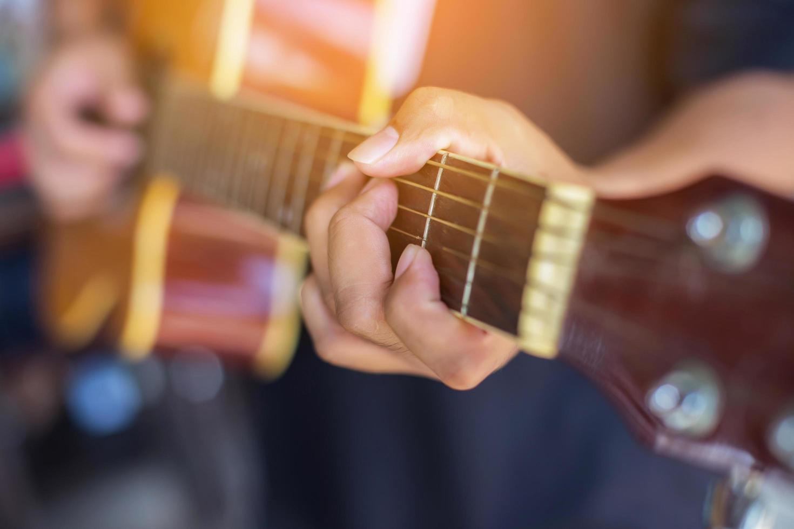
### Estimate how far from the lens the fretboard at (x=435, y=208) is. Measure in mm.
301

